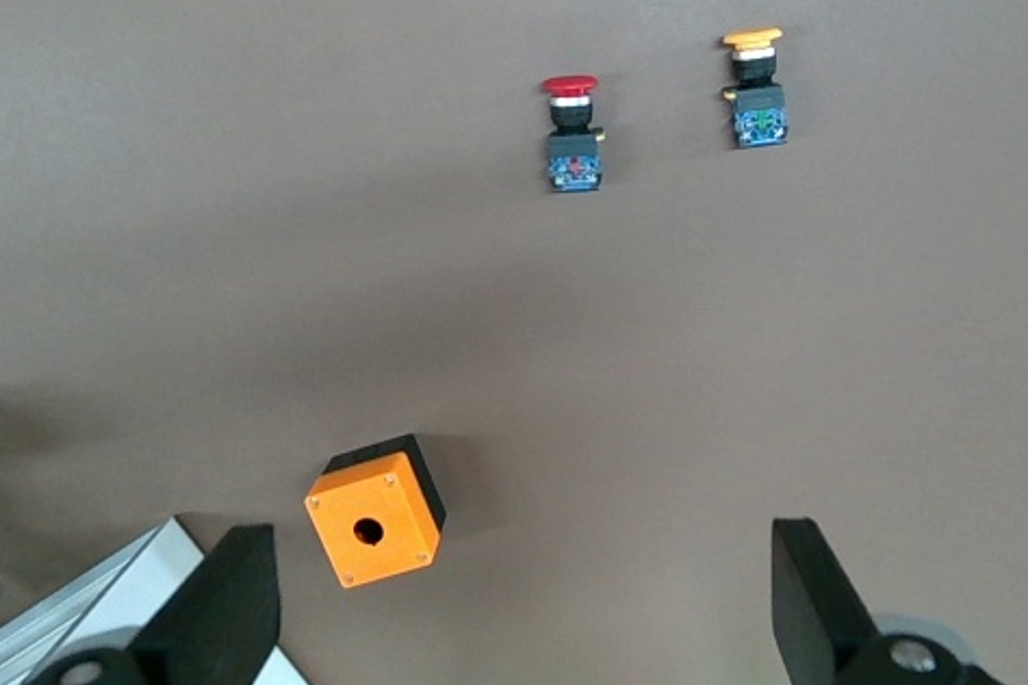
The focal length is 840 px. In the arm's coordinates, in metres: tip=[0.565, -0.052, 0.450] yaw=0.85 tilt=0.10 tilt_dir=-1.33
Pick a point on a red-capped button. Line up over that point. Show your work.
Red-capped button: at (562, 85)
Going straight down, the gripper lands at: (593, 190)
Error right in the picture ≈ -0.019 m
Error up in the picture ≈ 0.076 m
Picture right, in the arm's axes = (cos(yaw), sin(yaw)) = (cos(0.85), sin(0.85)) = (0.660, 0.751)
Picture up, in the arm's axes = (-sin(yaw), cos(yaw)) = (-0.751, 0.660)
Move = error right × picture right + error up × picture up = -0.019 × (0.660, 0.751) + 0.076 × (-0.751, 0.660) = (-0.070, 0.036) m
Goal = tip + move = (0.565, -0.052) + (-0.070, 0.036) = (0.495, -0.016) m
Length of the move = √((-0.070)² + 0.036²) = 0.079 m
Lined up to begin with (within 0.02 m)? 0.079 ≥ 0.02, so no
